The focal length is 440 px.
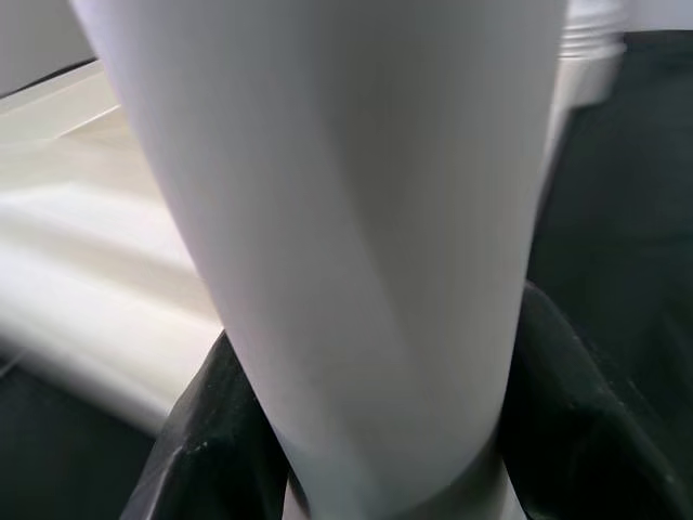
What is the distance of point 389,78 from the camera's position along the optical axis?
0.151ft

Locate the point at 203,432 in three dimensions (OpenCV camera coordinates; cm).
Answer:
(-1.9, 2.3, 5.7)

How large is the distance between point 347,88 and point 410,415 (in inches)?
1.55

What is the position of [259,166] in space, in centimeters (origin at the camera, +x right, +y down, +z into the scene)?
(-1.0, -1.0, 5.2)

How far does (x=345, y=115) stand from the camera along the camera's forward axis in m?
0.048

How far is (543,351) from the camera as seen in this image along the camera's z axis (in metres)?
0.061

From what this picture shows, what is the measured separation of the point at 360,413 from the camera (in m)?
0.055

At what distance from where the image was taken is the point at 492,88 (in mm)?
50

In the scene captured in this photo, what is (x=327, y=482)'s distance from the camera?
0.202 feet

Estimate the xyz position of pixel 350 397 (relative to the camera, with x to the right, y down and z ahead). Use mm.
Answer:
(1, 18, 54)

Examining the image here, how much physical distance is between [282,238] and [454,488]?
0.041m

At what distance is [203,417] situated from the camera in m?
0.058

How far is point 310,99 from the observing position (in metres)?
0.047

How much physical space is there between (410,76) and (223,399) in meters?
0.047

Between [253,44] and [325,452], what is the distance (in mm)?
51

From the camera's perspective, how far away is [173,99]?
0.049 meters

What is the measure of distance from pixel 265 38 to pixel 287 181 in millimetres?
16
